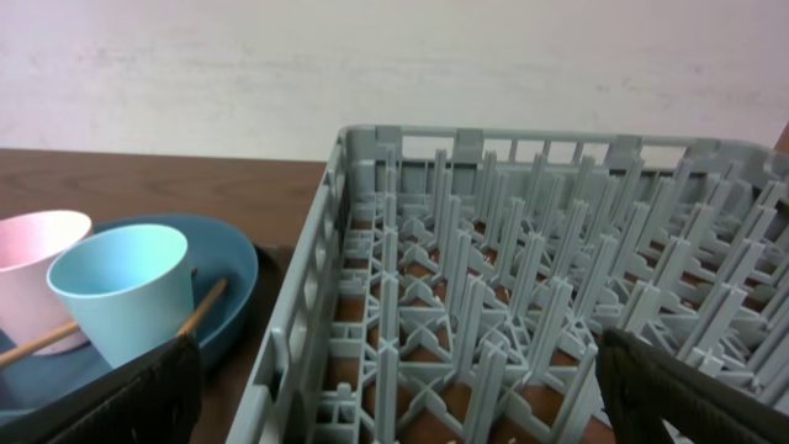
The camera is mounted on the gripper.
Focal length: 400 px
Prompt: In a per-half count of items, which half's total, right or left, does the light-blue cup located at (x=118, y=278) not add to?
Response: Right

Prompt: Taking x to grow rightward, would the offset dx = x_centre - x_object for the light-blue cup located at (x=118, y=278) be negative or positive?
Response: Positive

